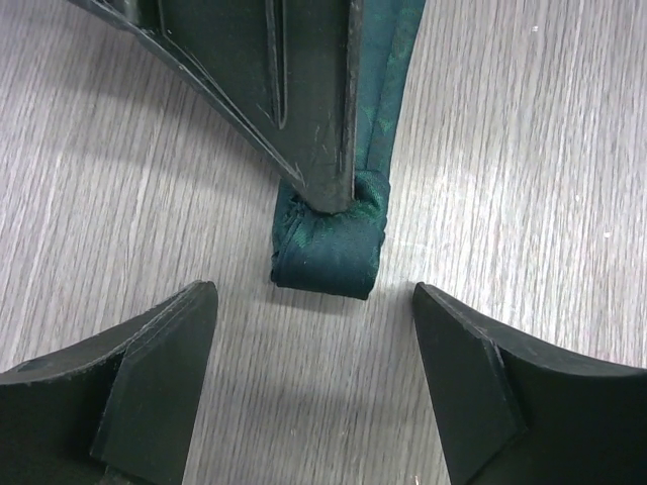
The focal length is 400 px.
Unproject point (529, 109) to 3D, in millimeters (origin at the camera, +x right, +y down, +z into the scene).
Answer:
(87, -57, 167)

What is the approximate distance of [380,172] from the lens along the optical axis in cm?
14.8

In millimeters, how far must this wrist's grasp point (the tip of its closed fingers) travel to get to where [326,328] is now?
15

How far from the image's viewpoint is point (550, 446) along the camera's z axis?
2.51 inches

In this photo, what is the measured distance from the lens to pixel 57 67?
0.165m

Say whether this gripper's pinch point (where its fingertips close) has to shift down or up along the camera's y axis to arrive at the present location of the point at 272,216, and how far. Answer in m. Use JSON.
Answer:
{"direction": "up", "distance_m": 0.029}

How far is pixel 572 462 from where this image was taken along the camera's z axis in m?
0.061

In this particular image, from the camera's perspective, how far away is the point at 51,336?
0.490 ft

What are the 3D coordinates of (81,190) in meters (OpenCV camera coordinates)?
(-0.097, -0.022, 0.158)

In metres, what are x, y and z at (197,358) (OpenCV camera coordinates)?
(-0.041, 0.036, 0.127)

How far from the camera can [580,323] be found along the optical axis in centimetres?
15.4

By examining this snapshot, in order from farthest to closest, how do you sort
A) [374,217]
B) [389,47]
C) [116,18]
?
[389,47]
[374,217]
[116,18]

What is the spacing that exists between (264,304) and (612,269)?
0.458ft

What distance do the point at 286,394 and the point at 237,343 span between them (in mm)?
27

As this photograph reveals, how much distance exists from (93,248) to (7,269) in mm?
34

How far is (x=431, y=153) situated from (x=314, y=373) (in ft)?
0.326

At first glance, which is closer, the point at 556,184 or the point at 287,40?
the point at 287,40

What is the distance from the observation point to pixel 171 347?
104mm

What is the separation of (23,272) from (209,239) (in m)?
0.073

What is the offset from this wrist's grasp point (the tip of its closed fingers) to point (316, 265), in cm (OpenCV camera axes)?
(0.1, -1.1, -1.5)

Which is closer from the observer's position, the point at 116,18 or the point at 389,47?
the point at 116,18

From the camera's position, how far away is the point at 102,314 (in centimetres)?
15.1

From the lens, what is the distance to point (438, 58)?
0.554ft

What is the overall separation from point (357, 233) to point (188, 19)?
8.1 centimetres

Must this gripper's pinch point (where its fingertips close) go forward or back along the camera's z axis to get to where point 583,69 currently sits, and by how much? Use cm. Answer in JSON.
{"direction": "forward", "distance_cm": 2.1}

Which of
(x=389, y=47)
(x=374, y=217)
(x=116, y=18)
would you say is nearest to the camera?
(x=116, y=18)
